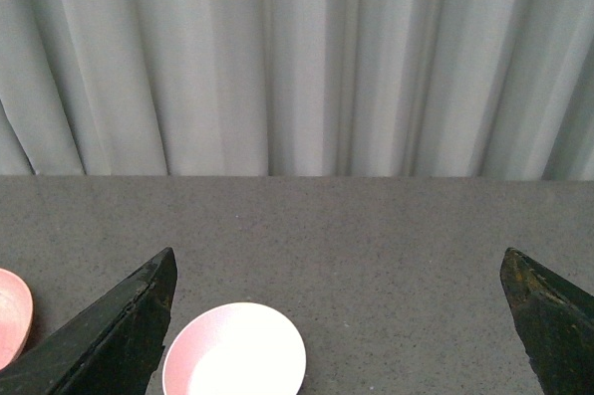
How much do I need to move up or down, in my own frame, to center the gripper on the plate located at (239, 352)?
(A) 29.6 cm down
(B) 29.6 cm up
A
Tell me the along-axis distance from the gripper's tips to the plate located at (239, 352).
(A) 17.9 cm
(B) 11.0 cm
A
How far across, left or right, is the plate located at (239, 352) from the jaws?
(A) 6.9 cm to the left
(B) 6.9 cm to the right
A
